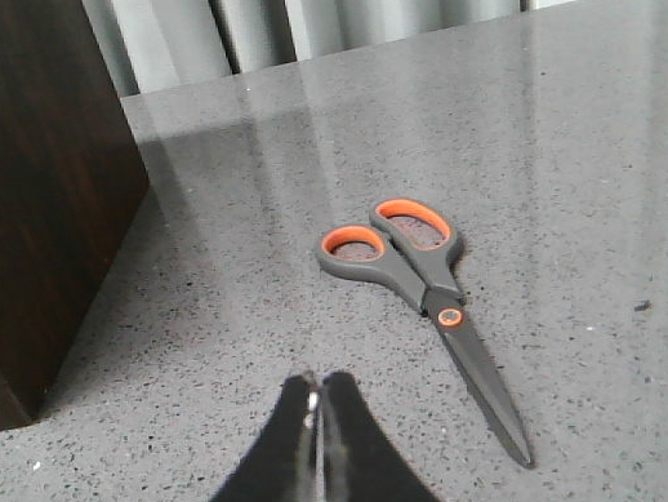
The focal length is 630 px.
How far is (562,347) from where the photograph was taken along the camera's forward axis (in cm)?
27.9

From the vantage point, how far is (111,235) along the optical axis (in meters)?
0.420

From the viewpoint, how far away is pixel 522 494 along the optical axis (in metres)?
0.224

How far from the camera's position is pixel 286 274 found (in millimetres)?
368

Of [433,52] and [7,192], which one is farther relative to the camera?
[433,52]

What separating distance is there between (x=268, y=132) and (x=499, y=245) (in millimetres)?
279

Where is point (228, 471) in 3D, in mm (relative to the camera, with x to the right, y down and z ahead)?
(-43, 89, 256)

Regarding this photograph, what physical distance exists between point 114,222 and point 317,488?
0.283 m

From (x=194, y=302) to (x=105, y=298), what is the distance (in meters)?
0.061

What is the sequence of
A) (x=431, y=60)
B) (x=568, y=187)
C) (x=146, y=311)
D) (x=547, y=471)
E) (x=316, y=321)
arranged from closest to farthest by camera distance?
1. (x=547, y=471)
2. (x=316, y=321)
3. (x=146, y=311)
4. (x=568, y=187)
5. (x=431, y=60)

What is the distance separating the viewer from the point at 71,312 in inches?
13.70

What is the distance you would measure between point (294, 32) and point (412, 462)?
58.4cm

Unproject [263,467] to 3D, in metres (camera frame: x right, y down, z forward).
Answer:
(-0.009, 0.028, 0.081)

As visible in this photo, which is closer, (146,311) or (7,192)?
(7,192)

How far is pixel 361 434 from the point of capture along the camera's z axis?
88 millimetres

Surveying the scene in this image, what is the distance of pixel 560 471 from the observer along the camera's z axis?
0.229m

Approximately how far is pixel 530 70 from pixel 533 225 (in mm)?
259

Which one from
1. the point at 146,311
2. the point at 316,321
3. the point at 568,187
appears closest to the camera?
the point at 316,321

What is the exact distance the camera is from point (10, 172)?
30.6cm

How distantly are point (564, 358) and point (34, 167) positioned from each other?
0.905ft

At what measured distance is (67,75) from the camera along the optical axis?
0.388 metres

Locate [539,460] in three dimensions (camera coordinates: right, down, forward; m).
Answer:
(0.075, 0.076, 0.235)

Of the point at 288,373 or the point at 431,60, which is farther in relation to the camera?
the point at 431,60
